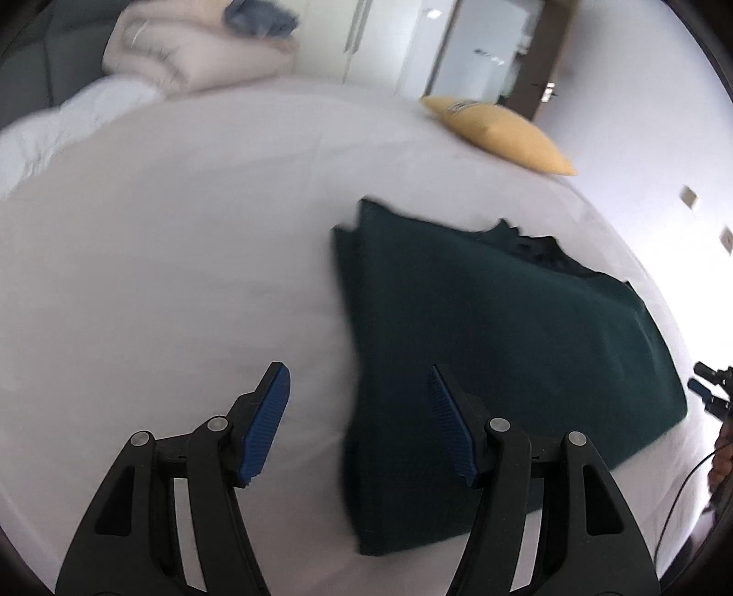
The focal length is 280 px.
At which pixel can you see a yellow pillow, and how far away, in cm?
(500,133), 52.4 cm

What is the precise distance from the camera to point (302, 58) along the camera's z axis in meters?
1.400

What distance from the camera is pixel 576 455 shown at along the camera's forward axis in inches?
2.02

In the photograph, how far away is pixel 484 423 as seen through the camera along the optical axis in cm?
7.3

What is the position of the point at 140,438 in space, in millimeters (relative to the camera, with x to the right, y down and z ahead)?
(-65, 42, 57)

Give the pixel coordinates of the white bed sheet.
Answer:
[160, 275]

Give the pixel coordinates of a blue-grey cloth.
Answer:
(255,18)

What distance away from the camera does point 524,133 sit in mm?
532

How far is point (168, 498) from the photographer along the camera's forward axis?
50mm

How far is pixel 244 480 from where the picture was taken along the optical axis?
58mm

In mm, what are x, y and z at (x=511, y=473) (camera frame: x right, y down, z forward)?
(36, 42, 52)

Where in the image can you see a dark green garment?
(504, 330)

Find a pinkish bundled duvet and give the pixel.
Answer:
(192, 54)

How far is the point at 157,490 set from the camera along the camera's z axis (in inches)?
1.81

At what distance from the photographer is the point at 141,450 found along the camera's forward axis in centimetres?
5.3

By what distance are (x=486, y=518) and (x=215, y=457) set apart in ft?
0.214

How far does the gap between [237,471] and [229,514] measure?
0.016m
